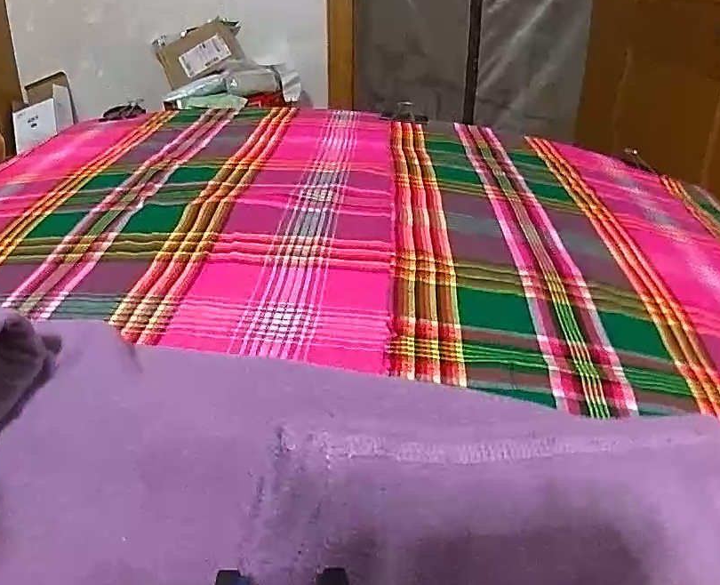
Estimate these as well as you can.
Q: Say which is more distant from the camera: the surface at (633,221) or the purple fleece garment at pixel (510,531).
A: The surface at (633,221) is further.
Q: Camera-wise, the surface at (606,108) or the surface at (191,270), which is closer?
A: Going with the surface at (191,270).
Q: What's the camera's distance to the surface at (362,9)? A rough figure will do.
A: Maybe 1629mm.
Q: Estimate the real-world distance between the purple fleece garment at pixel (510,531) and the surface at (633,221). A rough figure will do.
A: Roughly 357mm in a straight line.
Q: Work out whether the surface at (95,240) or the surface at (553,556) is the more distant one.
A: the surface at (95,240)
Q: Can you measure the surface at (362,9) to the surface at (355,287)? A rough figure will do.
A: Looks like 1653mm.
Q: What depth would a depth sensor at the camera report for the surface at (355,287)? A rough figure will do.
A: Maybe 273mm.
